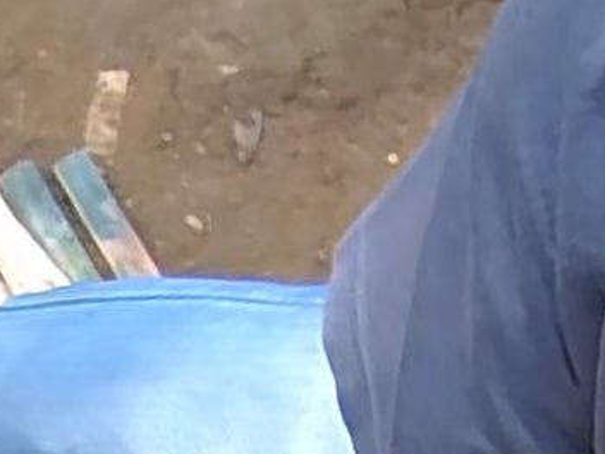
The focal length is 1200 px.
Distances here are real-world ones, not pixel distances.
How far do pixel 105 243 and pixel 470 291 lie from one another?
0.635 metres

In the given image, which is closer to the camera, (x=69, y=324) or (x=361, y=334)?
(x=361, y=334)

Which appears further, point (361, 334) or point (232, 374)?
point (232, 374)

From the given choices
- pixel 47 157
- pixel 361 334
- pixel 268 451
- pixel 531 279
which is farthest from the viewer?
pixel 47 157

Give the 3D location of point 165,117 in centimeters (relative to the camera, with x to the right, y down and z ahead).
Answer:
(-11.2, -9.0, 97.9)

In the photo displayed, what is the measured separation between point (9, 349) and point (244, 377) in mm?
138

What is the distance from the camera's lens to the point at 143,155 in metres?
0.970

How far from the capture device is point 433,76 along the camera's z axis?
103.1 centimetres

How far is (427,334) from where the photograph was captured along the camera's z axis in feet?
1.130

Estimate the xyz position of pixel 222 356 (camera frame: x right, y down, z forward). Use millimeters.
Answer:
(-41, 67, 620)

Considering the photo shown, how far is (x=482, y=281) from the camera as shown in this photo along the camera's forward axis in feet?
1.050

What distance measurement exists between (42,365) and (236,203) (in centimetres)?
35.1

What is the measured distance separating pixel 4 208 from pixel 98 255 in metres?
0.082

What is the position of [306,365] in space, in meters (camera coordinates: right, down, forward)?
(0.002, 0.070, 0.612)

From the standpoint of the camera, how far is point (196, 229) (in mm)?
943

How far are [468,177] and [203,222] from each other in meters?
0.639

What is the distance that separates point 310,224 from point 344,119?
103 millimetres

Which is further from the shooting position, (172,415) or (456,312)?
(172,415)

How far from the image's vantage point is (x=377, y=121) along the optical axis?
3.336 feet

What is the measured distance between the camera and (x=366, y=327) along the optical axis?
15.30 inches

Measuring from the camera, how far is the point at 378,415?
0.371 meters

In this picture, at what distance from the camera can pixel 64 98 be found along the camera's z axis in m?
0.966

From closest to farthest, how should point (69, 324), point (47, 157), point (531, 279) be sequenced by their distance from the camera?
point (531, 279) < point (69, 324) < point (47, 157)
